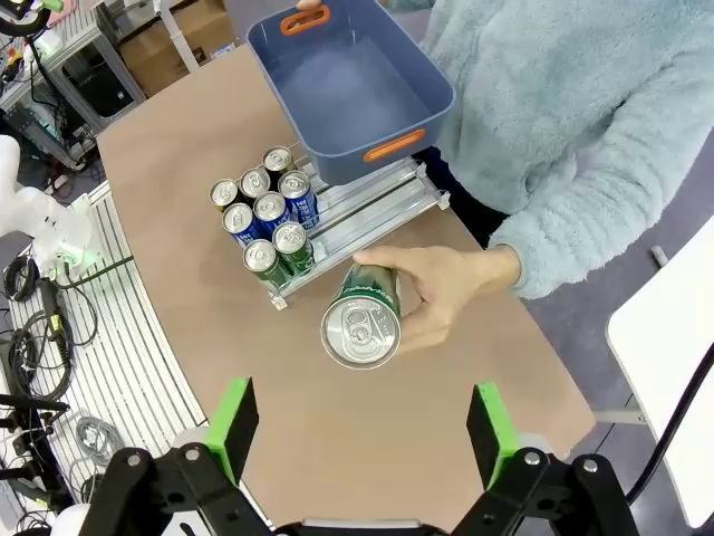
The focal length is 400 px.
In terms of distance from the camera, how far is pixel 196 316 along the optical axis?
0.721 m

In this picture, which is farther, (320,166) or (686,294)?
(686,294)

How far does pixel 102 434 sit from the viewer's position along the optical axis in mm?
777

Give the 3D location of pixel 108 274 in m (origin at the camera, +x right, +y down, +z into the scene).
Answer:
(-0.632, -0.011, 0.893)

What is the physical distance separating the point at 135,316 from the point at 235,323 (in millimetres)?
341

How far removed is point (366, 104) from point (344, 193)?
24.3cm

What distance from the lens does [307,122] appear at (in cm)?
54.0

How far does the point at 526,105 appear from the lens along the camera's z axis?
0.495m

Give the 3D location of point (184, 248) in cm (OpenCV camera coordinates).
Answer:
(-34.5, -6.0, 76.0)

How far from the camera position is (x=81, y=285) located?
891 millimetres

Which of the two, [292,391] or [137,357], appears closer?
[292,391]

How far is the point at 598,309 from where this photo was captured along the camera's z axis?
1.567 m

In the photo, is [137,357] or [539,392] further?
[137,357]

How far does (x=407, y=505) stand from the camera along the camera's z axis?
61.2 cm

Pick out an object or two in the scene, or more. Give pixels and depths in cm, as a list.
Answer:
- green can (363, 318): 26.5 cm

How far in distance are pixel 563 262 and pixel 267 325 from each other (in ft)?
1.671

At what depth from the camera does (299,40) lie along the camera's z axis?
55.3cm

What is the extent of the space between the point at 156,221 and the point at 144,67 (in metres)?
1.463
